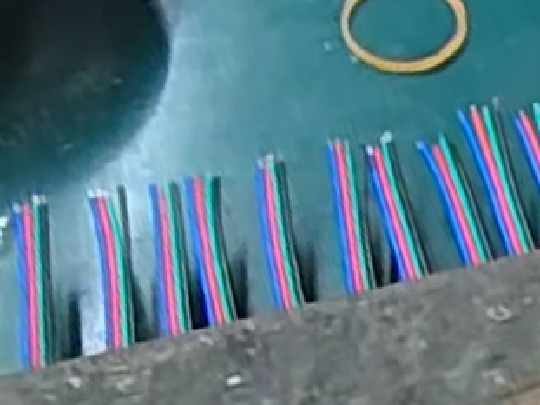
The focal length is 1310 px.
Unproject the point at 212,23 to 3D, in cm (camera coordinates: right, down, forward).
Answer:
(-1.4, -4.5, 33.2)

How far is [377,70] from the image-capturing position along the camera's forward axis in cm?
31.6

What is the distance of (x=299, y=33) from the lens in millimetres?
327

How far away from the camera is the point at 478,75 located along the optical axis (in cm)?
31.3

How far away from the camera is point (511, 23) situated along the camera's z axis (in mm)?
322

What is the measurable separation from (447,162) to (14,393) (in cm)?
11.0

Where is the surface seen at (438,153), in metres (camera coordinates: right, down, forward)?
(0.037, -0.011, 0.287)

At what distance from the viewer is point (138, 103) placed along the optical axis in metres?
0.318

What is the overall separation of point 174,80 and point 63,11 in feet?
0.134

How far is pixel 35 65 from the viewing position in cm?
32.5

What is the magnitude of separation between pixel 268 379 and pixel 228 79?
0.113m

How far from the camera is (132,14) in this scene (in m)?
0.341

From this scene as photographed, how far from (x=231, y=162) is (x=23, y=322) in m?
0.059

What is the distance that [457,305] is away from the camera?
23.0 cm

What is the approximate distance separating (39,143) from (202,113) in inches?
1.53

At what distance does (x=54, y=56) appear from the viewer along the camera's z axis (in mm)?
332

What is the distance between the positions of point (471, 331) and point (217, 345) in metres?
0.044

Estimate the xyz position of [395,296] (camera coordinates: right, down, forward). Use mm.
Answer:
(22, 17, 232)
